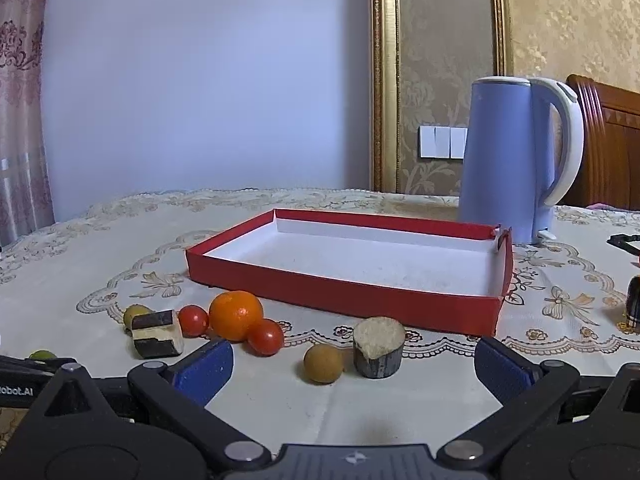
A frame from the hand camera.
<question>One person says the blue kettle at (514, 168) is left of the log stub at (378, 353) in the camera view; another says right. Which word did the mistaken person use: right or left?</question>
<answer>Left</answer>
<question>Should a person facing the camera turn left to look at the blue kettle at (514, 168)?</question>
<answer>Yes</answer>
